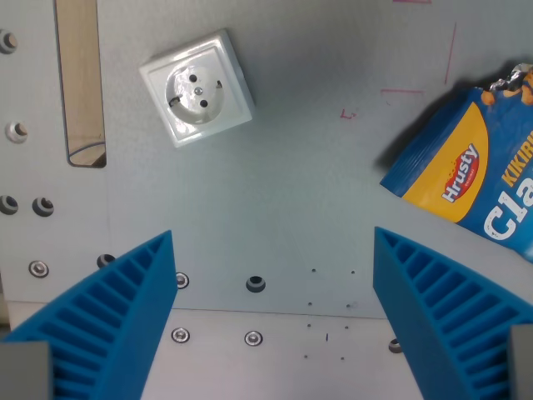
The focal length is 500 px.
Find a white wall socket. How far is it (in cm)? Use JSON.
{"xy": [198, 91], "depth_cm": 32.4}
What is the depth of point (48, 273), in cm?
40.6
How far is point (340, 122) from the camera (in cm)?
35.8
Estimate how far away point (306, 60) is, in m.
0.340
